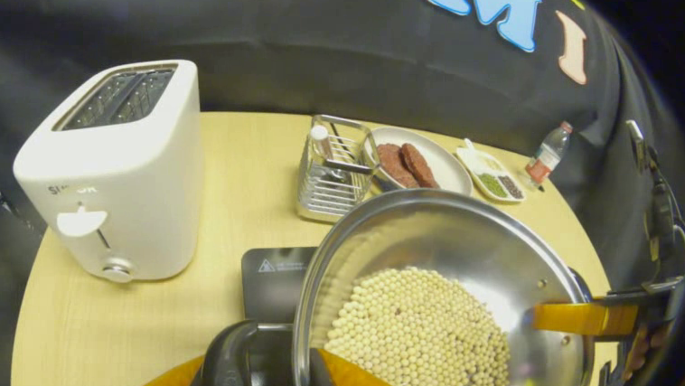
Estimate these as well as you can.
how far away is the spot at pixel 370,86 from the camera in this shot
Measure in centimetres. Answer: That's 55.5 cm.
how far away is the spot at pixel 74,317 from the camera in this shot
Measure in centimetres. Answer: That's 15.9 cm.
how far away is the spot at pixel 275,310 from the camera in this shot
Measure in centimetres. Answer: That's 20.4 cm.
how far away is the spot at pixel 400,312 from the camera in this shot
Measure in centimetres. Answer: That's 21.9 cm.
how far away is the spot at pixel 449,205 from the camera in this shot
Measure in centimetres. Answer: That's 25.8 cm.
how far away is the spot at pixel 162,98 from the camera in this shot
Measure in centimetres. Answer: That's 17.4 cm.
